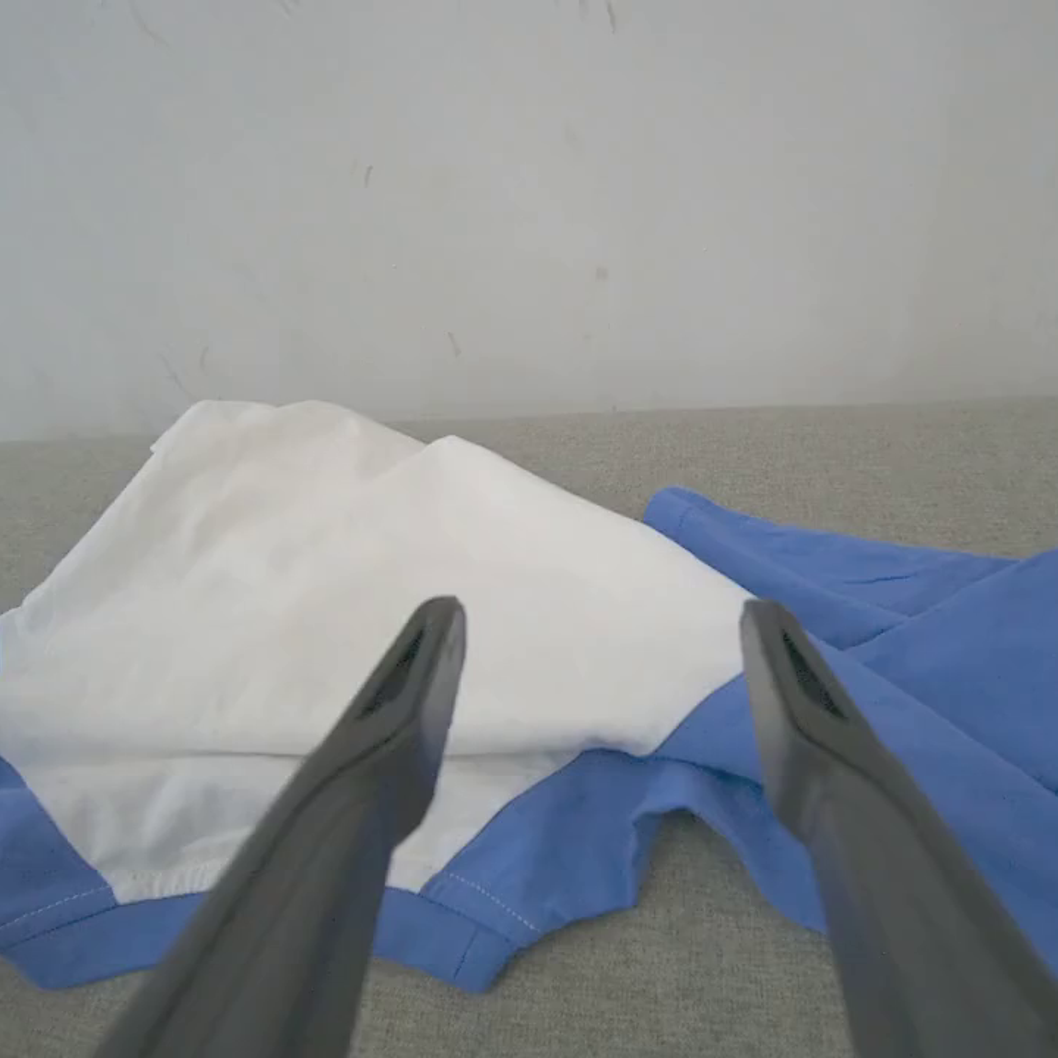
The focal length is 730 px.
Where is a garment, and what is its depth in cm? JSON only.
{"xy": [246, 604], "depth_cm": 28.0}
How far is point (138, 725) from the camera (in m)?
0.24
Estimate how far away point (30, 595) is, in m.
0.32
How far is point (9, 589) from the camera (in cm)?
35.4
